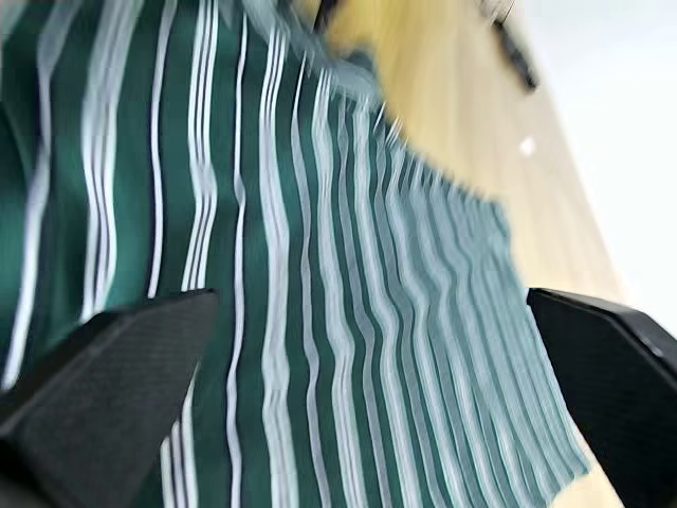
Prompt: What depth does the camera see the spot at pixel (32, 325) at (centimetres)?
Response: 10.9 cm.

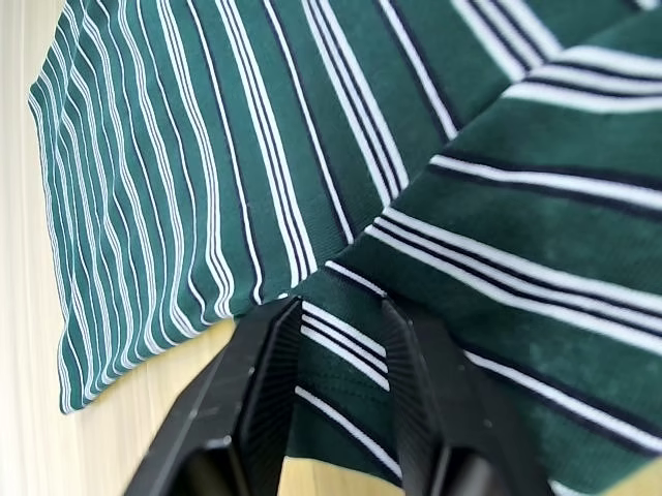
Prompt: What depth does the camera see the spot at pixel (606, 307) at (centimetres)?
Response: 6.8 cm.

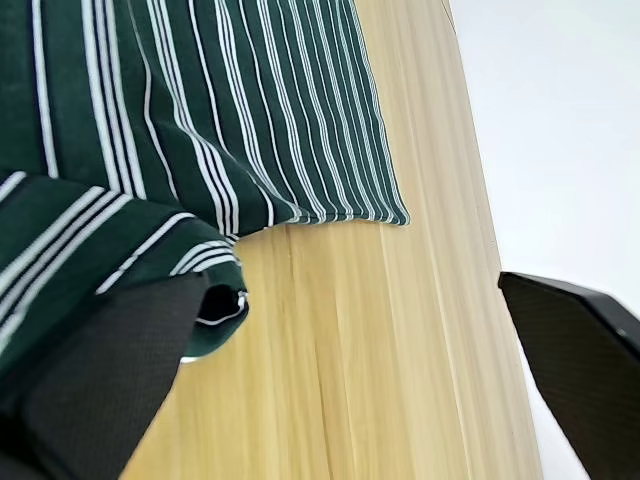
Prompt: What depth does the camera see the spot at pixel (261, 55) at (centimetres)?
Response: 21.2 cm.

